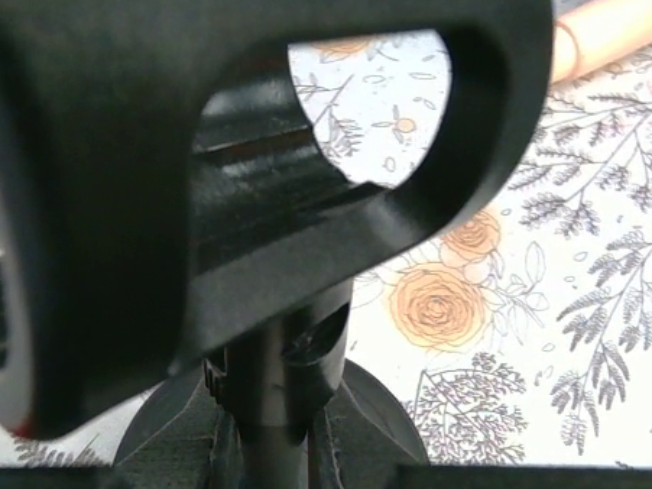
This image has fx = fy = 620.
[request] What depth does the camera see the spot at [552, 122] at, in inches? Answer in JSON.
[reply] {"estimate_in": 12.4}
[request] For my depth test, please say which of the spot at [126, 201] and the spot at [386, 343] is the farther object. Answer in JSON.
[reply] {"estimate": "spot at [386, 343]"}
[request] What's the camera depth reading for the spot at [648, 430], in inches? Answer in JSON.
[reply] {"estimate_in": 9.2}
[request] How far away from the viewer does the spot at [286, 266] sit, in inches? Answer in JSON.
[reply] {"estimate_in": 2.5}
